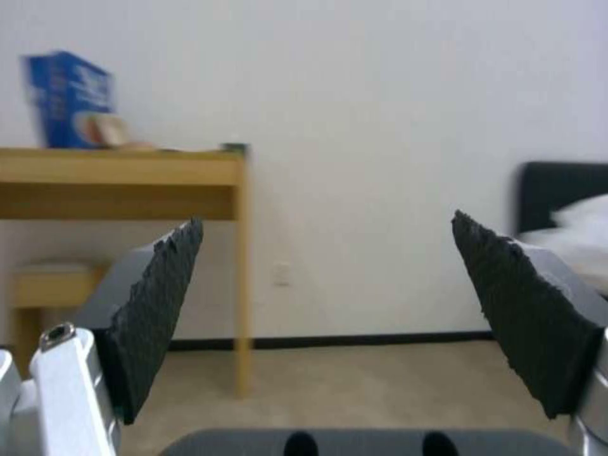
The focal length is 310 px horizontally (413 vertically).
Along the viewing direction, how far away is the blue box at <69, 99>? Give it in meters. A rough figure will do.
approximately 1.30 meters
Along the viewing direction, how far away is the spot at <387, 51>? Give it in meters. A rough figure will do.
approximately 1.83 meters
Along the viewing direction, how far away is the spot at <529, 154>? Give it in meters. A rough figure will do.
approximately 1.94 meters
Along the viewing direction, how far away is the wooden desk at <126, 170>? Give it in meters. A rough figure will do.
approximately 1.27 meters
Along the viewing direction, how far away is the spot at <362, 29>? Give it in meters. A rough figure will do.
approximately 1.80 meters
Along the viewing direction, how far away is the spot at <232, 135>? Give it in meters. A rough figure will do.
approximately 1.77 meters
